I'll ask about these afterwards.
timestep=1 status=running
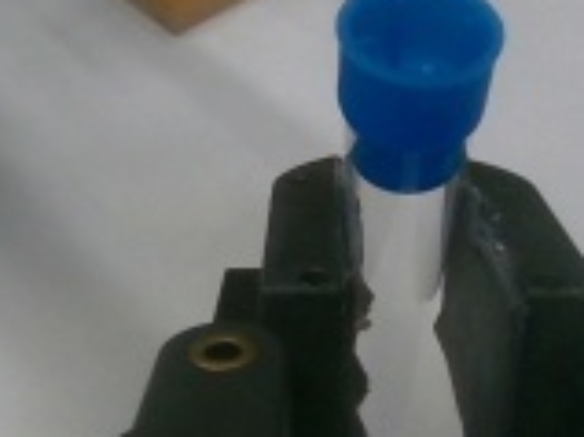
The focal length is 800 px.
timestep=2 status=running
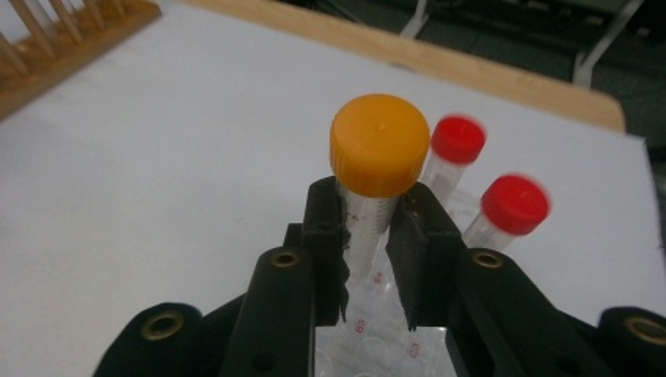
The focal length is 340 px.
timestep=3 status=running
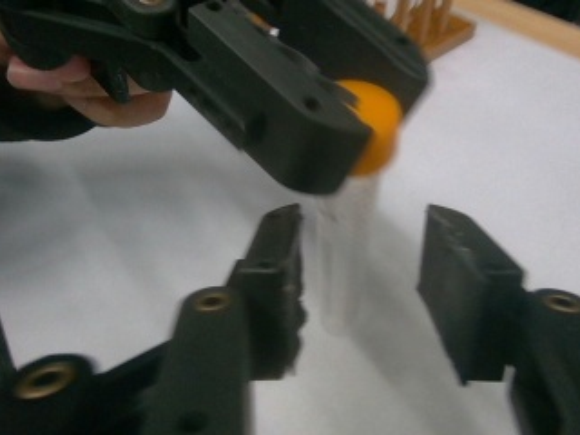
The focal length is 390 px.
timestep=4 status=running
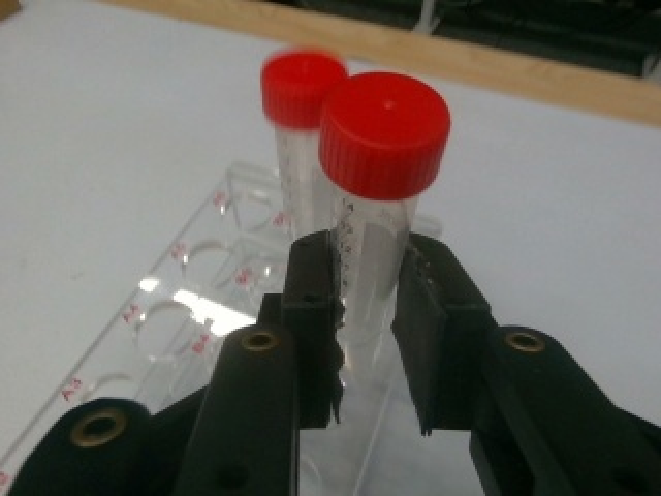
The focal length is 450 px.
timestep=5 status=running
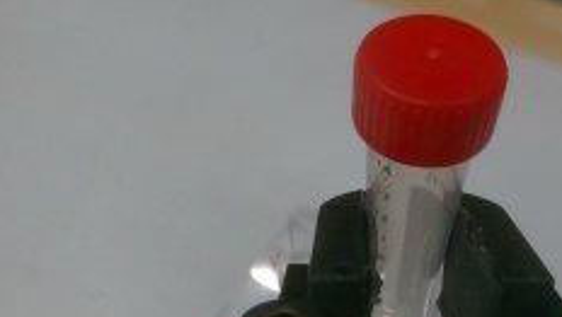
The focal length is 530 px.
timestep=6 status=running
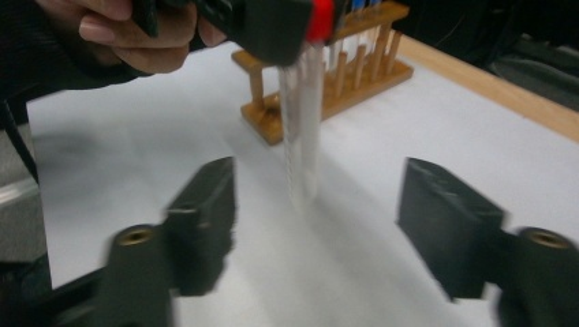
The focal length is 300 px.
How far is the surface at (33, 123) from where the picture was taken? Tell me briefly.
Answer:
About 14.3 in.
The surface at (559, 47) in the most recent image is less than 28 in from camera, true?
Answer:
no
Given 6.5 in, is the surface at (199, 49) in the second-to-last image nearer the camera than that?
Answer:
no
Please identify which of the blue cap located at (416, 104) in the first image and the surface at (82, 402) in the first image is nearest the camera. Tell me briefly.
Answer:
the blue cap located at (416, 104) in the first image
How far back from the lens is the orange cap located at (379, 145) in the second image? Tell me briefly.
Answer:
Maybe 2.5 in.
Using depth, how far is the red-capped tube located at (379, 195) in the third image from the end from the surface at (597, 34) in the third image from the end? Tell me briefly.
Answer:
The distance is about 76.5 in.
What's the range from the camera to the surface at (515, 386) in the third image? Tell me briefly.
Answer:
About 2.7 in.
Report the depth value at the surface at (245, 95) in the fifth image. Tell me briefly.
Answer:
11.7 in from the camera.
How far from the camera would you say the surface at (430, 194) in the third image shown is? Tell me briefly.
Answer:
It's about 10.8 in away.
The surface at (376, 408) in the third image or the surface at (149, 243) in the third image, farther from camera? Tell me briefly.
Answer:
The surface at (149, 243) in the third image is the more distant one.
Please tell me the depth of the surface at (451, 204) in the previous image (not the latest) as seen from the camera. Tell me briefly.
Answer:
Close to 3.0 in.
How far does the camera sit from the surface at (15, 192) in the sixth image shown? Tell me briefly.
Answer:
39.5 in from the camera.
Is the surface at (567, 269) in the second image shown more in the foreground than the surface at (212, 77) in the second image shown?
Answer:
yes
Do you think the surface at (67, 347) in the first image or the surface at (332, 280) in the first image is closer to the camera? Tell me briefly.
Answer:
The surface at (332, 280) in the first image is closer.
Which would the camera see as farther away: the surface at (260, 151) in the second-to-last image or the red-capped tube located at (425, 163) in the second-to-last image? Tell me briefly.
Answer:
the surface at (260, 151) in the second-to-last image
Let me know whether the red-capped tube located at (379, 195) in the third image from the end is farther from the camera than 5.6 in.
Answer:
no
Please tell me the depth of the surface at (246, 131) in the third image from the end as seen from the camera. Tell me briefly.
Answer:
It's about 11.4 in away.
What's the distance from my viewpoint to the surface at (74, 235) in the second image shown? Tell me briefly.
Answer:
Approximately 9.4 in.
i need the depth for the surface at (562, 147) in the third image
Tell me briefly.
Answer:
11.3 in.
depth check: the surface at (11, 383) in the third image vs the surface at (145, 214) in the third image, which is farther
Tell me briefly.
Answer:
The surface at (145, 214) in the third image, it's more distant.
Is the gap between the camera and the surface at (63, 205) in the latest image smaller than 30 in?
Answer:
yes
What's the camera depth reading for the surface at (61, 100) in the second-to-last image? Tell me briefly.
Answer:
About 12.0 in.
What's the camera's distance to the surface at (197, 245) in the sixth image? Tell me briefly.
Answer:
The camera is 2.7 in from the surface at (197, 245) in the sixth image.
